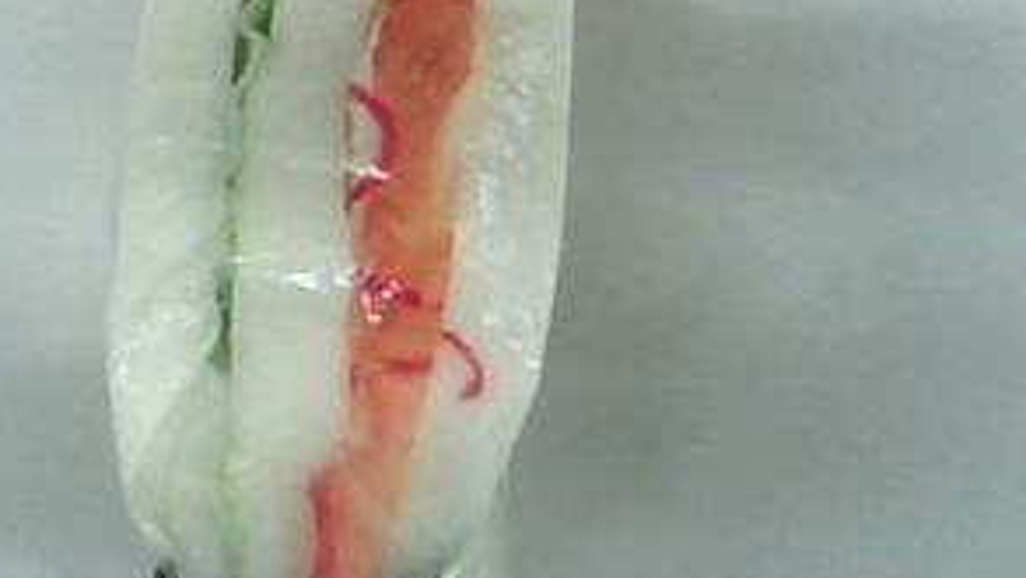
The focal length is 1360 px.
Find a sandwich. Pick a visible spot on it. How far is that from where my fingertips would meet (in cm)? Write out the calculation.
Where the fingertips would meet: pixel (318, 551), depth ≈ 16.3 cm
Sandwich: pixel (344, 313), depth ≈ 13.7 cm
Forward = object depth - fingertip depth = 13.7 - 16.3 = -2.6 cm
Right of the fingertips ≈ 0.5 cm
Down from the fingertips ≈ -3.3 cm
Straight-line distance = √(forward² + right² + down²) = √((-2.6)² + 0.5² + (-3.3)²) = 4.2 cm
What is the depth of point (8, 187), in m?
0.242
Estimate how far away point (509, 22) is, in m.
0.153
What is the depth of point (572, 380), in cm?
25.0
